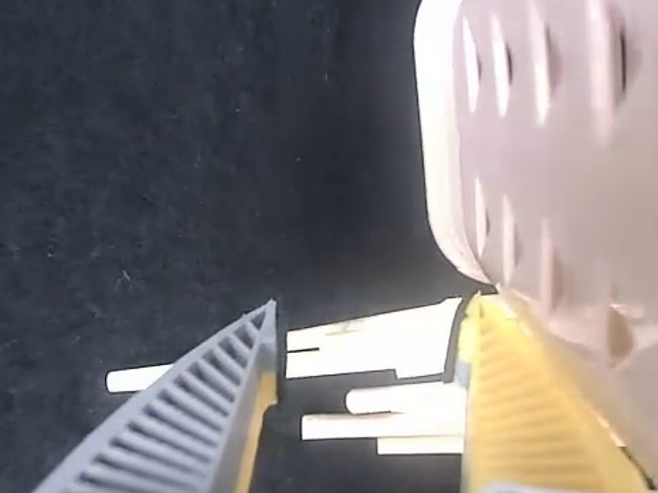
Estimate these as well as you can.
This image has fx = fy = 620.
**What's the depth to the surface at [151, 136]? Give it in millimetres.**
132

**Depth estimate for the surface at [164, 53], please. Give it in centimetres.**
13

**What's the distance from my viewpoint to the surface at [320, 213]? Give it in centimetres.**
14

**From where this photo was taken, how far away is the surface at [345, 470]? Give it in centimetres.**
15

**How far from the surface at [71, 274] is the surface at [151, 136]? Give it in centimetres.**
4

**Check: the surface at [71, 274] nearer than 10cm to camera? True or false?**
False

